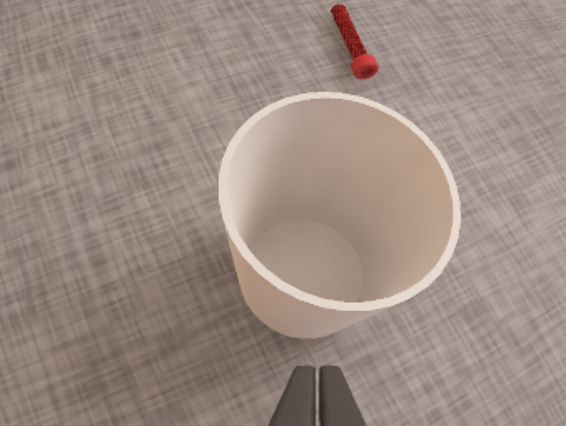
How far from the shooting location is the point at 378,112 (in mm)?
229

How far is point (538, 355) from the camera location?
0.278 metres

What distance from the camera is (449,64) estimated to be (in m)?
0.363

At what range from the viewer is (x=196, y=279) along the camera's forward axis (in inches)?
10.72

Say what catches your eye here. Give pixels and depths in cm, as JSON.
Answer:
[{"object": "cup", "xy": [334, 211], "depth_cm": 28.1}, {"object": "bolt", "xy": [359, 59], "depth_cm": 33.3}]

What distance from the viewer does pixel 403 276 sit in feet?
0.756

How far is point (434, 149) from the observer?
22.2 cm

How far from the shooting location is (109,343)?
25.2 cm
